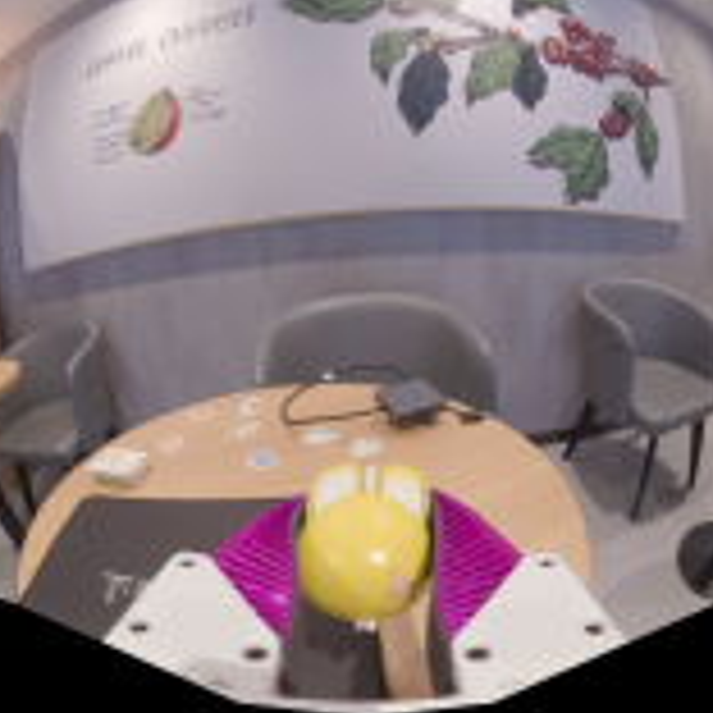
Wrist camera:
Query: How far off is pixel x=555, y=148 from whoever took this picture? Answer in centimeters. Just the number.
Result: 119.9
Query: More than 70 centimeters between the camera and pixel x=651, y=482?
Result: Yep.
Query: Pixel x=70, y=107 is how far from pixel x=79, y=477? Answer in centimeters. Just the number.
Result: 160.2
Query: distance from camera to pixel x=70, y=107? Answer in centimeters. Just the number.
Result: 105.2
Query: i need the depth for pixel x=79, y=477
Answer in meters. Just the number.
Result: 0.377
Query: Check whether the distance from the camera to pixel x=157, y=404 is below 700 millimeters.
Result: Nope.
